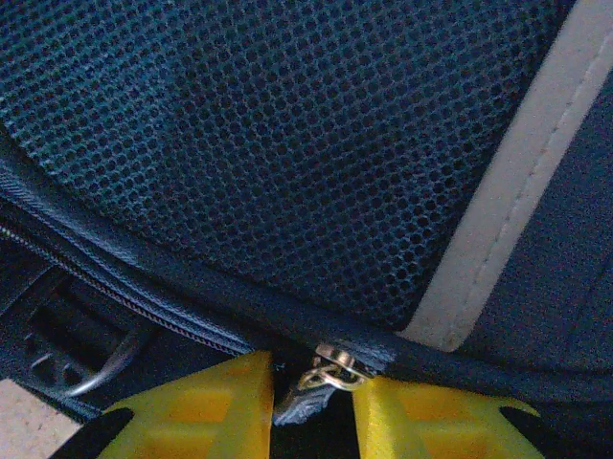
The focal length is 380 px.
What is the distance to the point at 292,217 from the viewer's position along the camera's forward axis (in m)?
0.087

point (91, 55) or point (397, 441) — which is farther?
point (91, 55)

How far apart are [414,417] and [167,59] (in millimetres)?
91

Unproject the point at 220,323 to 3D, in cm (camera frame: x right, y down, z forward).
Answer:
(-2.0, 2.1, 8.7)

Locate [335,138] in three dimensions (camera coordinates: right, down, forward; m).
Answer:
(0.006, -0.021, 0.082)

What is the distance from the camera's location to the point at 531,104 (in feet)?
0.230

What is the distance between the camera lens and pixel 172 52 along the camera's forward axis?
8.3 cm

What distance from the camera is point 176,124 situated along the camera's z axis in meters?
0.086

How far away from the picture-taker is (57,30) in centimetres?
8.5

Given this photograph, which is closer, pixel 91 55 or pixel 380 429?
pixel 380 429

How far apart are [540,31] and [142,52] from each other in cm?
8.4

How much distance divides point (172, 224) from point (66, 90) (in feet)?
0.131

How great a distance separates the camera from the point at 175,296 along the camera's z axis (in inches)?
3.50

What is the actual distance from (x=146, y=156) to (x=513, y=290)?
8.8cm

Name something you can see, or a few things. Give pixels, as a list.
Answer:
- mesh panel (287, 143)

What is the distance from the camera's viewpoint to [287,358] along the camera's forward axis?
0.281 feet

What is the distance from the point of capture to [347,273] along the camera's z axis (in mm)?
87
